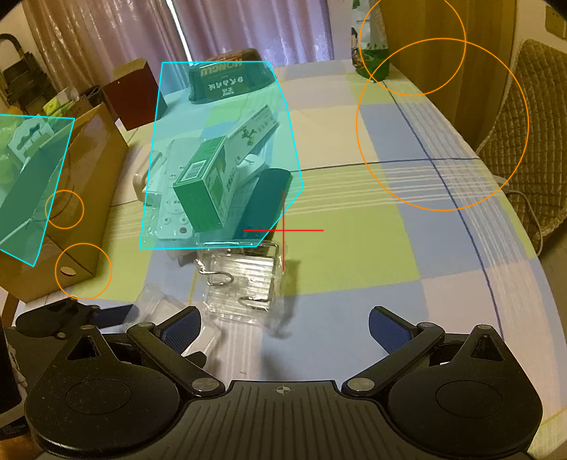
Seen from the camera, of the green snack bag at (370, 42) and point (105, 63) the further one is point (105, 63).
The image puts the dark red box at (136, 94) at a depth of 47.3 centimeters.
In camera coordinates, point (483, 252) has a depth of 22.1 centimeters.
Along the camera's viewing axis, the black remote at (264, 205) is 29.7 centimeters out.
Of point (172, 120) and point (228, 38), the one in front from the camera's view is point (172, 120).
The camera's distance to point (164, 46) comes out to 111.9 centimeters.
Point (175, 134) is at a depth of 47.0 centimeters.
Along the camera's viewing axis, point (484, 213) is 24.6 centimeters out.
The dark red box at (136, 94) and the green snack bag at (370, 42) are 52.1 centimeters apart.
